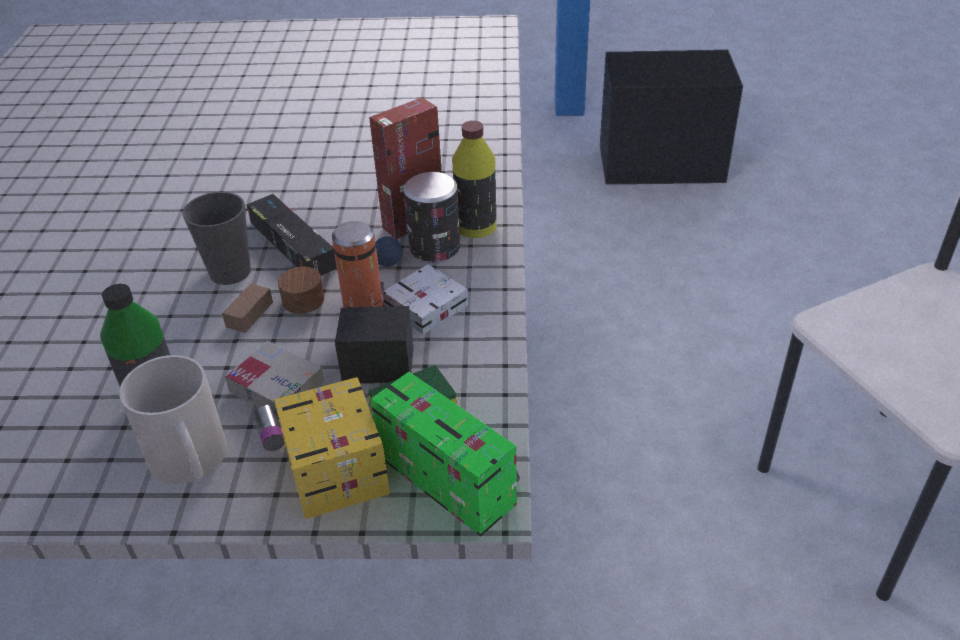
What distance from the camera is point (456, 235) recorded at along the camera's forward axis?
131.5 centimetres

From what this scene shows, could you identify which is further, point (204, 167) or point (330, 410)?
point (204, 167)

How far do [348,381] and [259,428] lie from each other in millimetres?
127

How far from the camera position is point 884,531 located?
2.041m

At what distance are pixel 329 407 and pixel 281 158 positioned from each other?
2.235 ft

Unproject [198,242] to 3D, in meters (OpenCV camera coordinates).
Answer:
(-0.380, -0.105, 1.251)

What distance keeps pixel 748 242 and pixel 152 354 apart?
85.69 inches

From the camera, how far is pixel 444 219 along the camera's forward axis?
127.8 cm

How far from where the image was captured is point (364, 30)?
192.6cm

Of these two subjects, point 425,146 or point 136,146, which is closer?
point 425,146

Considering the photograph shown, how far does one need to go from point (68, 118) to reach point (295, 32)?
49.7 centimetres

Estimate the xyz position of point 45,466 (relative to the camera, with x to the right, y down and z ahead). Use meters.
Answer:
(-0.497, 0.168, 1.061)

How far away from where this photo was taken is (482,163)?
1.291 m

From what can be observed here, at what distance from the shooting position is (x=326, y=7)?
428.6cm

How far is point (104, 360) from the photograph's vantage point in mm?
1192

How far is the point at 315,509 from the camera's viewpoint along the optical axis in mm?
990

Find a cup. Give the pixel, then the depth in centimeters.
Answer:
(222, 238), 124.0 centimeters

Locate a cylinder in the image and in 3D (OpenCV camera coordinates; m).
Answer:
(301, 290), at (-0.237, -0.039, 1.230)

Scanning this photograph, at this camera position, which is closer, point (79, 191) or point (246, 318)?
point (246, 318)
